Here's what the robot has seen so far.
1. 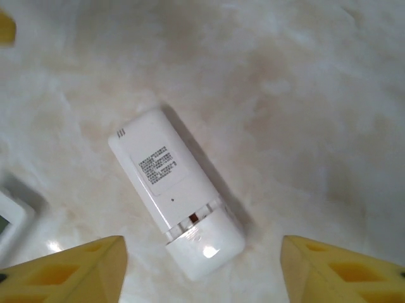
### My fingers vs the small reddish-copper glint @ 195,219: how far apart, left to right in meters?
0.005 m left

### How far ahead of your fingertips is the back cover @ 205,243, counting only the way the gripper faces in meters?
around 0.067 m

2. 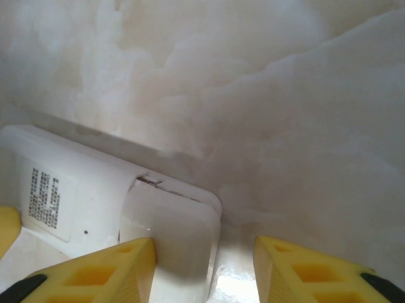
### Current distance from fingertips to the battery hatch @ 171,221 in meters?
around 0.016 m

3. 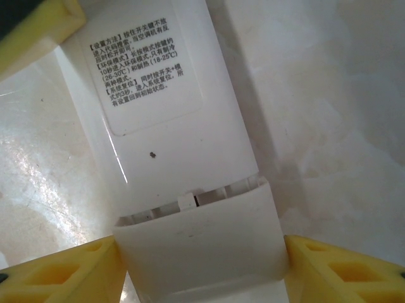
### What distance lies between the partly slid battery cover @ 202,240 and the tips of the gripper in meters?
around 0.013 m

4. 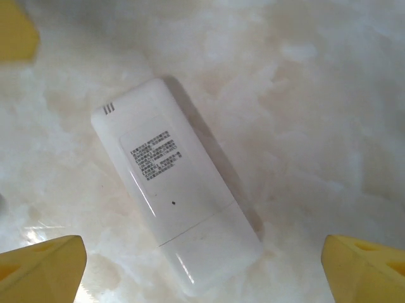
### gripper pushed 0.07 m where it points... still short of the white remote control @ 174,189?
no

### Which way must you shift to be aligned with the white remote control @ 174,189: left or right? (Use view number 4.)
left

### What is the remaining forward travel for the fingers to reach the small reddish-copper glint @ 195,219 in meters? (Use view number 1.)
around 0.082 m

